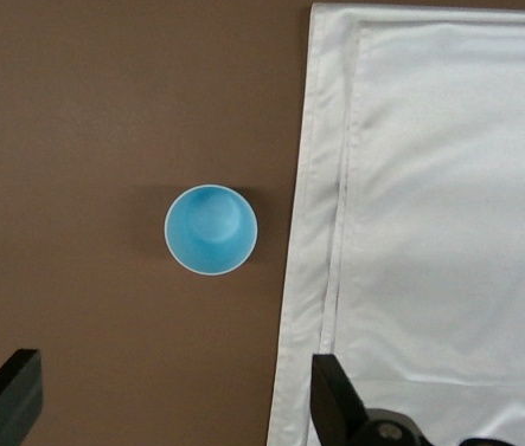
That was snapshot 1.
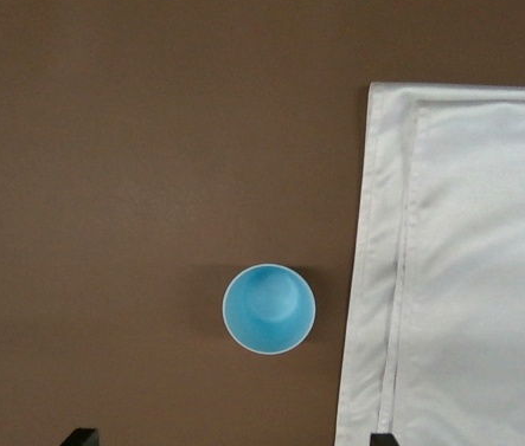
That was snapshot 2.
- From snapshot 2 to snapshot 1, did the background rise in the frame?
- yes
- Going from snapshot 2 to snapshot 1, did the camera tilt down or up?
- down
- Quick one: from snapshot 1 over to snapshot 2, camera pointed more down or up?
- up
